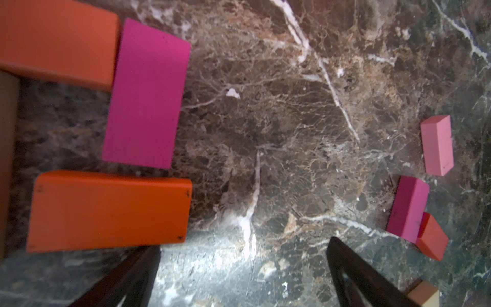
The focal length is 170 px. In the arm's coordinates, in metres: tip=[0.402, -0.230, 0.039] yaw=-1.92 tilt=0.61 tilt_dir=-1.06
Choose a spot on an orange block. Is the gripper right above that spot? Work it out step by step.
Orange block: at (109, 210)
Spot straight below the gripper: (228, 229)
Gap right in the image ≈ -0.060 m
Gap up in the image ≈ 0.026 m
Image right, in the arm's axes = (cos(yaw), sin(yaw)) = (cos(-1.92), sin(-1.92)) = (-0.342, -0.940)
Image up, in the arm's axes = (-sin(yaw), cos(yaw)) = (0.940, -0.342)
Move = gap right × image right + gap up × image up = -0.060 × (-0.342, -0.940) + 0.026 × (0.940, -0.342) = (0.045, 0.048) m
New position = tip + move = (0.402, -0.230) + (0.045, 0.048) = (0.447, -0.182) m
Length of the move = √(0.045² + 0.048²) = 0.066 m
Lined up (within 0.02 m)? 0.066 ≥ 0.02, so no
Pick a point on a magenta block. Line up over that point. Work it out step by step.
Magenta block: at (146, 95)
Spot straight below the gripper: (228, 229)
Gap right in the image ≈ -0.045 m
Gap up in the image ≈ 0.074 m
Image right, in the arm's axes = (cos(yaw), sin(yaw)) = (cos(-1.92), sin(-1.92)) = (-0.342, -0.940)
Image up, in the arm's axes = (-sin(yaw), cos(yaw)) = (0.940, -0.342)
Move = gap right × image right + gap up × image up = -0.045 × (-0.342, -0.940) + 0.074 × (0.940, -0.342) = (0.085, 0.017) m
New position = tip + move = (0.402, -0.230) + (0.085, 0.017) = (0.487, -0.213) m
Length of the move = √(0.085² + 0.017²) = 0.087 m
Already lined up (within 0.02 m)? 0.087 ≥ 0.02, so no
